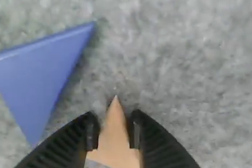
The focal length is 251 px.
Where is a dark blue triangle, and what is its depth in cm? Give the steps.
Location: (37, 76)
Edges: (0, 52), (65, 84)
Size in pixels = √((65 − 0)² + (84 − 52)²) = 72 px
True size ≈ 2.9 cm
Depth = focal length × true size / size in pixels = 251 × 2.9 / 72 = 10.1 cm
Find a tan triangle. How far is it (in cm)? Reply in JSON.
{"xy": [115, 140], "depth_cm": 12.1}
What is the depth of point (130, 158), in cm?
12.5
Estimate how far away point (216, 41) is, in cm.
10.2
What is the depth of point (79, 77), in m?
0.113
